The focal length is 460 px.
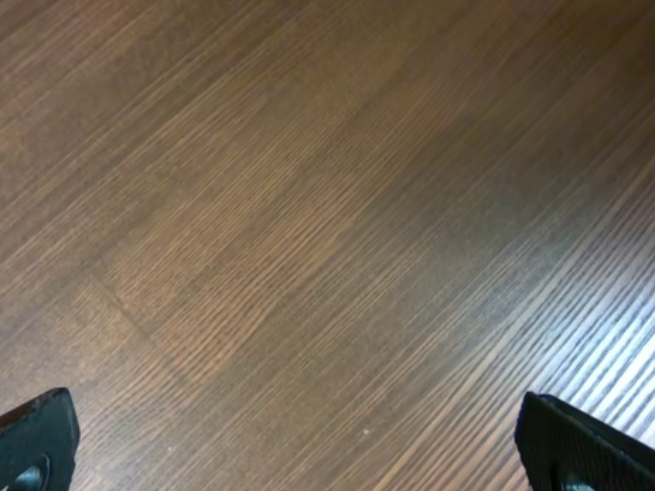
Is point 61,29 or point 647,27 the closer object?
point 61,29

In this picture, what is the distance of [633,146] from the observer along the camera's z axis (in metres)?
0.334

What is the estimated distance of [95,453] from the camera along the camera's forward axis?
0.271 meters

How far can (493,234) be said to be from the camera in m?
0.315

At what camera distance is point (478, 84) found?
33.1 centimetres

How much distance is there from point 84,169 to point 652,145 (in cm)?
39.7

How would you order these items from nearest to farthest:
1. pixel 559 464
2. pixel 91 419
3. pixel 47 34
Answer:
1. pixel 559 464
2. pixel 91 419
3. pixel 47 34

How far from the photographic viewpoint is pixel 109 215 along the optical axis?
0.294 meters

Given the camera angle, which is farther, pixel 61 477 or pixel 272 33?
pixel 272 33

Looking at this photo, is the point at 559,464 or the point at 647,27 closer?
the point at 559,464

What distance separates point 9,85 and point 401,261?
29.1cm

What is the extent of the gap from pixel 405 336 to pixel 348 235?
7.5 centimetres

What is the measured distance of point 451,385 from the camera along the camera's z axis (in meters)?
0.297

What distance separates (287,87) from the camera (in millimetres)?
318

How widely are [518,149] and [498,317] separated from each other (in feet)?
0.388

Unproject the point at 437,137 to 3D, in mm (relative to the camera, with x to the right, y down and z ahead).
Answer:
(76, -75, 322)

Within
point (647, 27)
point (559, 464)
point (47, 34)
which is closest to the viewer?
point (559, 464)

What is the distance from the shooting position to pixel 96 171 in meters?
0.297

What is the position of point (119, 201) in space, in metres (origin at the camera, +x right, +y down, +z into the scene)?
(-0.137, -0.029, 0.296)

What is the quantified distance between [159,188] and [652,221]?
339 millimetres

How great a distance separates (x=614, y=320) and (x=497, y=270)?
0.086m

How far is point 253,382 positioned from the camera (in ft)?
0.938

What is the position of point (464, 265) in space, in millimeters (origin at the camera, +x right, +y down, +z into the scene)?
(91, 13, 310)
